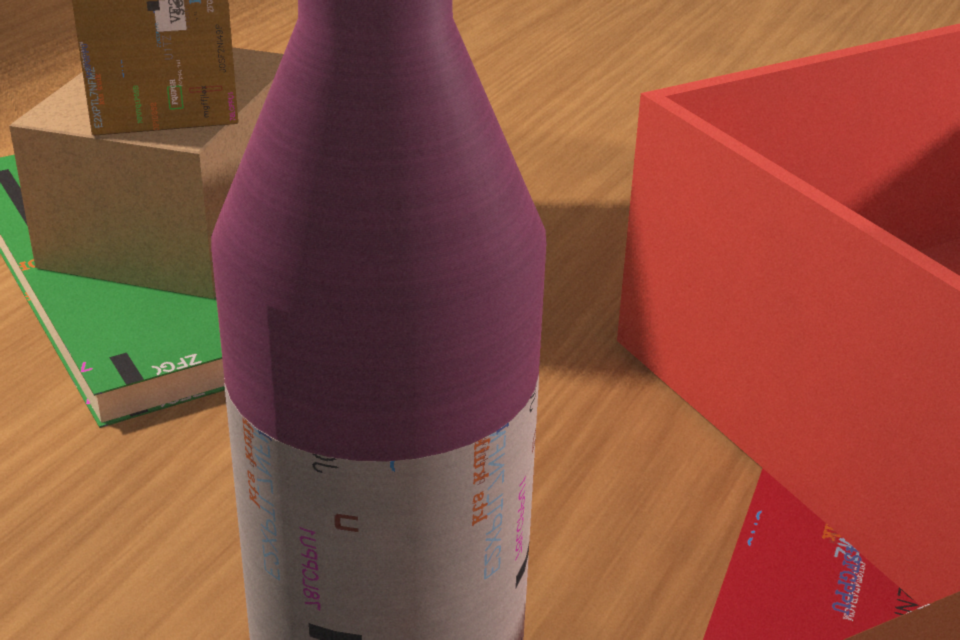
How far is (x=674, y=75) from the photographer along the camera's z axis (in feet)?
2.844

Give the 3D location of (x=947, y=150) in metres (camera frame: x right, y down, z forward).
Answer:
(0.225, -0.082, 0.641)

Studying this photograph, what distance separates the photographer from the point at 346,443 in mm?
289

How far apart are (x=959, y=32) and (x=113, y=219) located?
389 mm

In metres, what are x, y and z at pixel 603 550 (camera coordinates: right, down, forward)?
(0.045, 0.085, 0.487)

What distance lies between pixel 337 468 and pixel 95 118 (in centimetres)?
31.8

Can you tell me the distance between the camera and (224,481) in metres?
0.515

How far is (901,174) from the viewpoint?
24.90 inches

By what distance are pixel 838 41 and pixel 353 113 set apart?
731 millimetres

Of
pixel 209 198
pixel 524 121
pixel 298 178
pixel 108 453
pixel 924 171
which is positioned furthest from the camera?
pixel 524 121

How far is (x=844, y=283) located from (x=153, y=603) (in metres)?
0.263

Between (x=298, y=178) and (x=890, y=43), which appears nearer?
(x=298, y=178)

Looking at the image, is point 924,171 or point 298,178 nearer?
point 298,178

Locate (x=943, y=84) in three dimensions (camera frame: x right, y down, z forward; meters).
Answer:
(0.215, -0.109, 0.615)

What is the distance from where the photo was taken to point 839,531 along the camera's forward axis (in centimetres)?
49.4

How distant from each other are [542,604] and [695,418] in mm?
129

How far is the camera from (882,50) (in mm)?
583

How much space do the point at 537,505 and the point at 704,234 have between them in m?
0.124

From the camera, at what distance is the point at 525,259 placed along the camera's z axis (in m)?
0.288

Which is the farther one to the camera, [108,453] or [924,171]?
[924,171]

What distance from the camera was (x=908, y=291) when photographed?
43.1 centimetres

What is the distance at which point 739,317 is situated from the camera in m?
0.515

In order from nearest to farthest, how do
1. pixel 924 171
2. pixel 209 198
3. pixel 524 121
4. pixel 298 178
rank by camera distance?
pixel 298 178 → pixel 209 198 → pixel 924 171 → pixel 524 121
